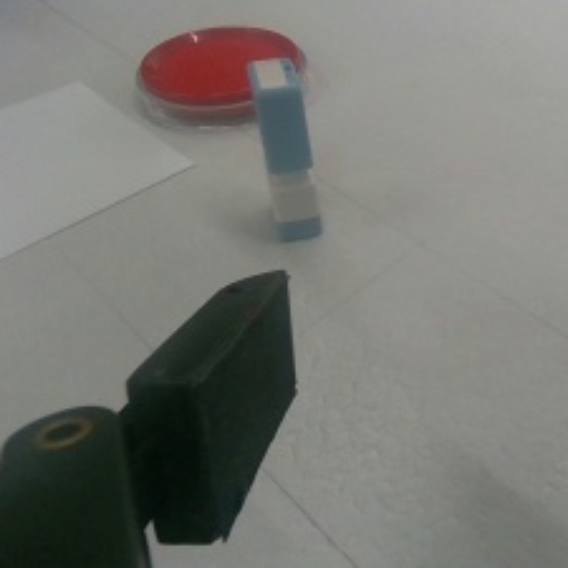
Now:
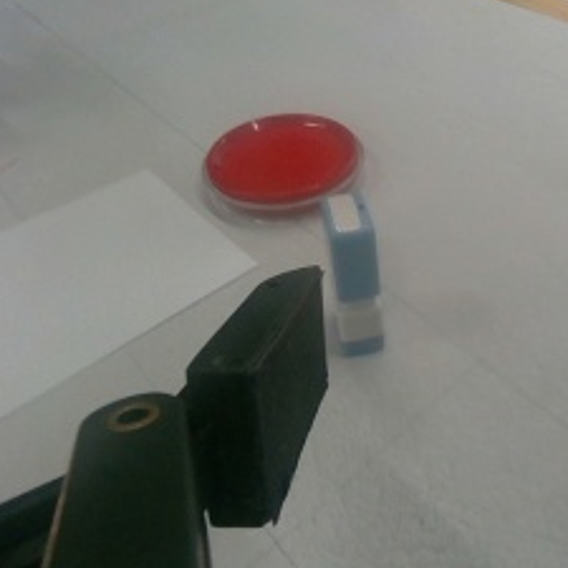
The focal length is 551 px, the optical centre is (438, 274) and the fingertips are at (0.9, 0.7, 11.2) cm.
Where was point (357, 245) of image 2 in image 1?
[282, 104]
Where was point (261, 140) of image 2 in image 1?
[198, 49]
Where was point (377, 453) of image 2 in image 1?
[311, 325]
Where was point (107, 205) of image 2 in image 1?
[34, 114]
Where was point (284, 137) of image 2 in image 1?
[223, 47]
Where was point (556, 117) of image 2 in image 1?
[506, 36]
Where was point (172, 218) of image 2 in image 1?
[105, 125]
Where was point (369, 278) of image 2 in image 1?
[301, 147]
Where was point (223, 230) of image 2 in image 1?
[159, 135]
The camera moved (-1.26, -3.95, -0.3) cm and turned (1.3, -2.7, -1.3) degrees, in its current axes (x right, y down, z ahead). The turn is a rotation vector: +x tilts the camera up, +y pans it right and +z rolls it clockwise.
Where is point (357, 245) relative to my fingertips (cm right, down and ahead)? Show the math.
Match in image 1: (282, 104)
Lens distortion: small
Corrected for the turn = (282, 104) rotated by (-1.3, 2.7, 1.3) degrees = (314, 116)
Disparity in y = 116 − 245 = -129 px
Pixels from centre = 116 − 274 = -158 px
Depth = (focal length × move down − pixels from centre × move ahead) / disparity = (551 × (-3.95) − (-158) × (-0.3)) / (-129) = (-2176.45 − 47.4) / (-129) = -2223.85 / (-129) = 17.2 cm
Right of the camera = (x − centre x) × depth / focal length = (357 − 438) × 17.2 / 551 = -2.5 cm
Down from the camera = (y − centre y) × depth / focal length = (245 − 274) × 17.2 / 551 = -0.9 cm
Offset = (right, down, depth) − fingertips = (-2.5, -0.9, 17.2) − (0.9, 0.7, 11.2) = (-3.4, -1.6, 6.0) cm
Between the fingers? no
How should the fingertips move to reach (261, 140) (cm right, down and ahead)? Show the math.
Match in image 1: (198, 49)
Lens distortion: small
Corrected for the turn = (198, 49) rotated by (-1.3, 2.7, 1.3) degrees = (235, 63)
Disparity in y = 63 − 140 = -77 px
Pixels from centre = 63 − 274 = -211 px
Depth = (focal length × move down − pixels from centre × move ahead) / disparity = (551 × (-3.95) − (-211) × (-0.3)) / (-77) = (-2176.45 − 63.3) / (-77) = -2239.75 / (-77) = 29.1 cm
Right of the camera = (x − centre x) × depth / focal length = (261 − 438) × 29.1 / 551 = -9.3 cm
Down from the camera = (y − centre y) × depth / focal length = (140 − 274) × 29.1 / 551 = -7.1 cm
Offset = (right, down, depth) − fingertips = (-9.3, -7.1, 29.1) − (0.9, 0.7, 11.2) = (-10.2, -7.8, 17.9) cm
Between the fingers? no
